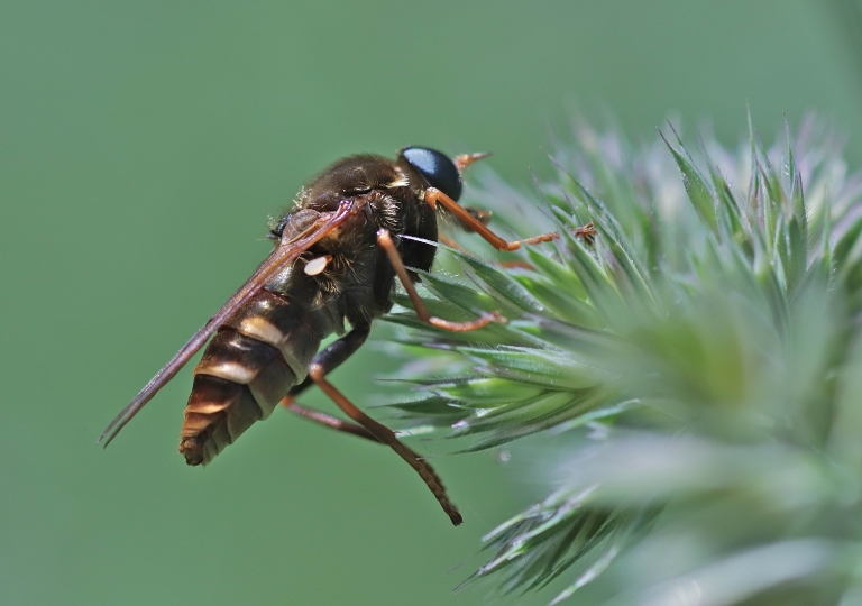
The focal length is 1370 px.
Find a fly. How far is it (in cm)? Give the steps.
Location: (321, 299)
Endpoints: (183, 453), (466, 154)
Apparent span = sqrt((466 - 183)^2 + (453 - 154)^2) = 412 px
Real span ≈ 1.6 cm
Depth = focal length * real span / apparent span = 1370 * 1.6 / 412 = 5.3 cm
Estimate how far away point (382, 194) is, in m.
0.055
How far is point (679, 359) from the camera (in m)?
0.041
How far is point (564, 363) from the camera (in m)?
0.044
